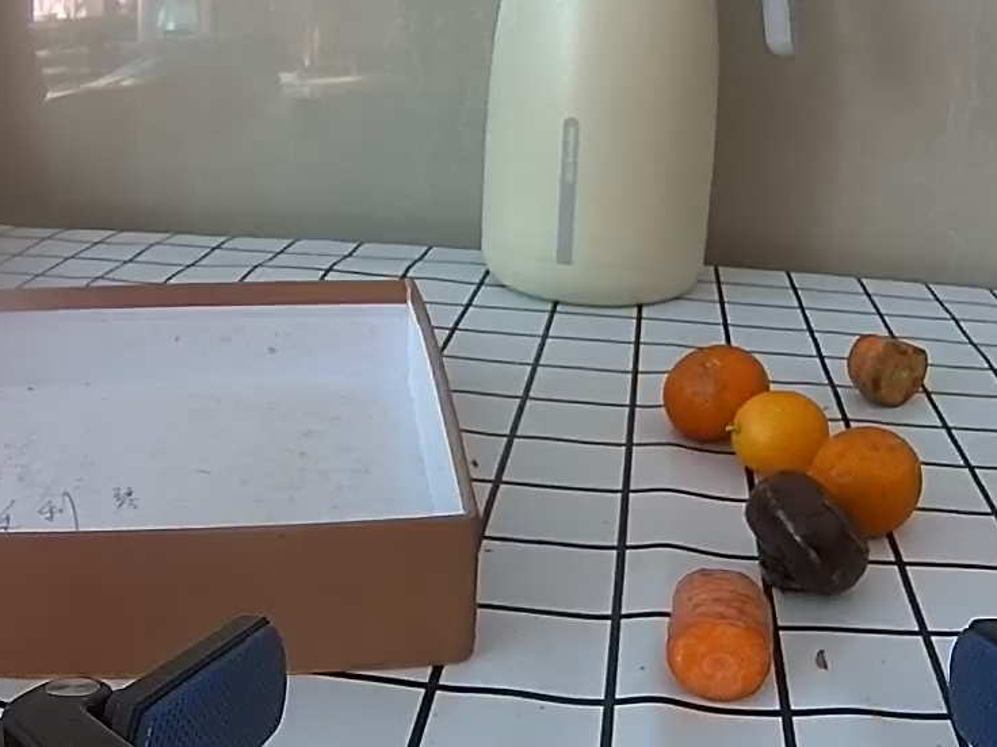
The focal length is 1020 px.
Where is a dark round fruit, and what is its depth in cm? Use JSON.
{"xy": [806, 514], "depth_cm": 29.8}
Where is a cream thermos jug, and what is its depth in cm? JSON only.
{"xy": [603, 65], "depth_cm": 51.8}
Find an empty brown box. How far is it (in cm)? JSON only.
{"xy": [14, 579], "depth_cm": 22.2}
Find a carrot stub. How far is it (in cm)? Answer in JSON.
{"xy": [721, 634], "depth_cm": 25.5}
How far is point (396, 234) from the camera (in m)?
0.697
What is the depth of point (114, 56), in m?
0.659
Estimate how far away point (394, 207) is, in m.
0.691
